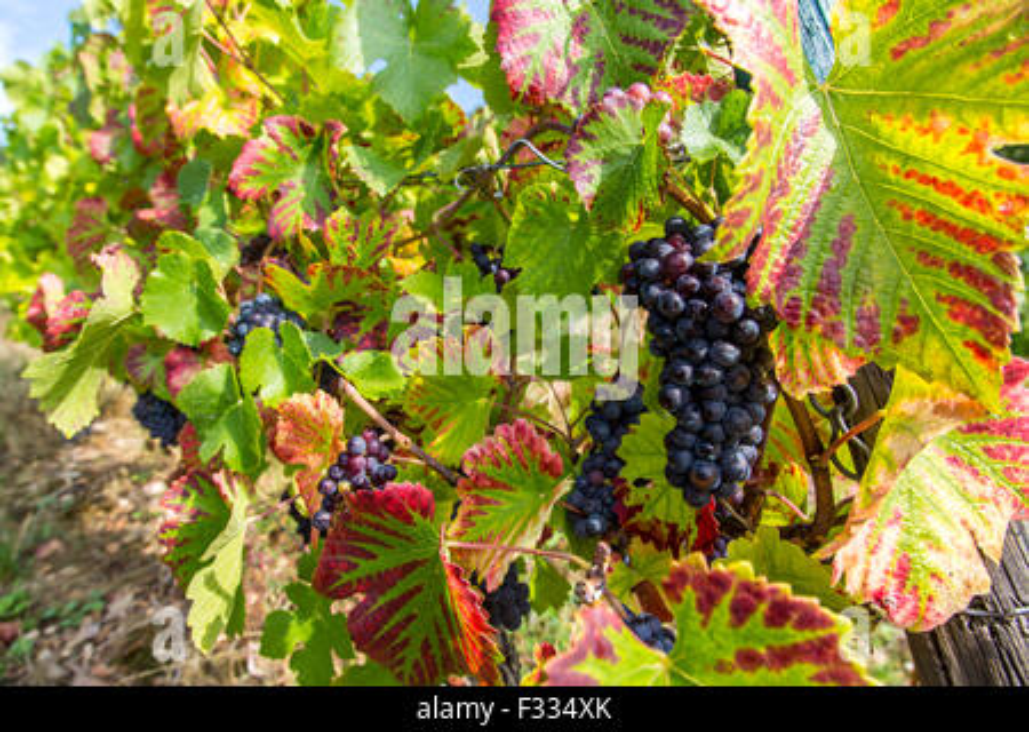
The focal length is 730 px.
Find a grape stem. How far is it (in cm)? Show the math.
Pixel: (817, 470)
Edge pixels: (785, 392), (824, 536)
Size in the image = √((824 - 785)² + (536 - 392)²) = 149 px
Actual size ≈ 7.6 cm
Depth = focal length × actual size / size in the image = 730 × 7.6 / 149 = 37.2 cm
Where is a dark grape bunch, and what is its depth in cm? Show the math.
Pixel: (705, 360)
Edge pixels: (677, 218), (732, 502)
Size in the image = √((732 - 677)² + (502 - 218)²) = 289 px
Actual size ≈ 12.6 cm
Depth = focal length × actual size / size in the image = 730 × 12.6 / 289 = 31.8 cm
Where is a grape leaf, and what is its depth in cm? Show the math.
Pixel: (714, 639)
Edge pixels: (547, 662), (847, 632)
Size in the image = √((847 - 547)² + (662 - 632)²) = 301 px
Actual size ≈ 11.3 cm
Depth = focal length × actual size / size in the image = 730 × 11.3 / 301 = 27.4 cm
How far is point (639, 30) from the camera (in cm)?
35.1
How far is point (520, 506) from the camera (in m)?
0.391
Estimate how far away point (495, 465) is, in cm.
38.7
